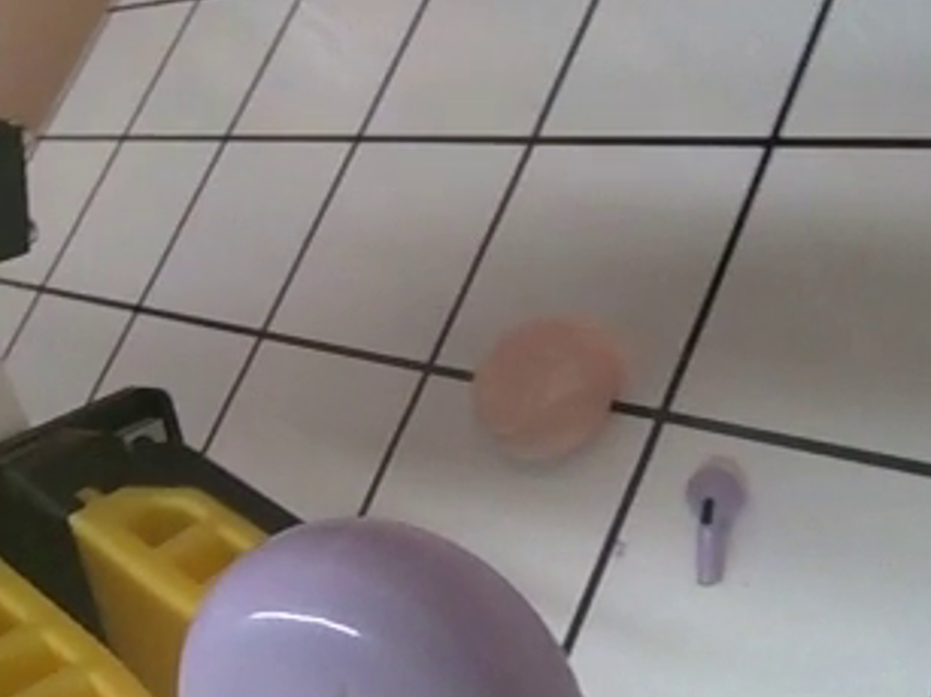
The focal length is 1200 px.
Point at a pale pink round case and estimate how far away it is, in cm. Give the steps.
Location: (550, 383)
Opposite edges: (474, 390), (623, 390)
Apparent span = 623 - 474 = 149 px
Actual span ≈ 4.8 cm
Depth = focal length × actual span / apparent span = 1200 × 4.8 / 149 = 38.7 cm
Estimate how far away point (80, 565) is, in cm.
18.1
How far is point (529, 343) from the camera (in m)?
0.395
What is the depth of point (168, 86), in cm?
68.7
